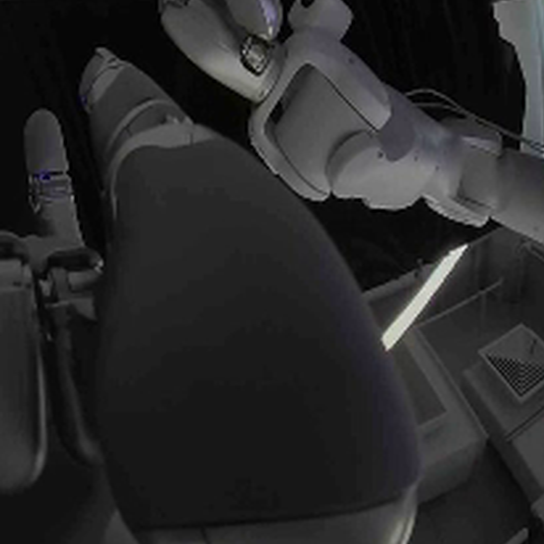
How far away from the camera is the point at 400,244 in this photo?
1440mm

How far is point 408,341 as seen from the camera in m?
2.796

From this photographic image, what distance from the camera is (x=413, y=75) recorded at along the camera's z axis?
126.6 centimetres

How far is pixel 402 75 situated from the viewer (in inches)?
49.54

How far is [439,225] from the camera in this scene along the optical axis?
1477mm
